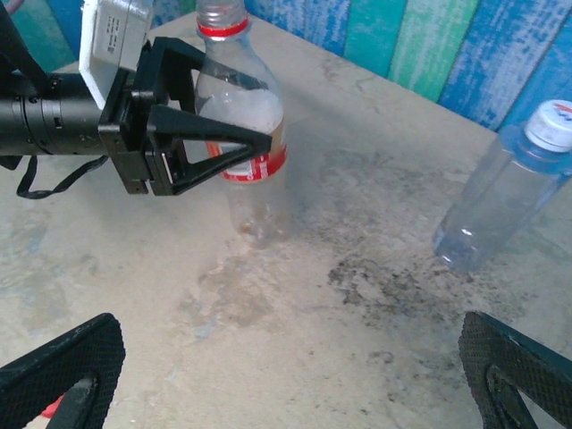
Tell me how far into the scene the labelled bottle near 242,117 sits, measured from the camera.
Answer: 23.4 centimeters
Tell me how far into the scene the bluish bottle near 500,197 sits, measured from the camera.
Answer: 26.3 centimeters
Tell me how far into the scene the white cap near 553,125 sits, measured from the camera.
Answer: 21.6 centimeters
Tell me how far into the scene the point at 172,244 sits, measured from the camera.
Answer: 38.2 centimeters
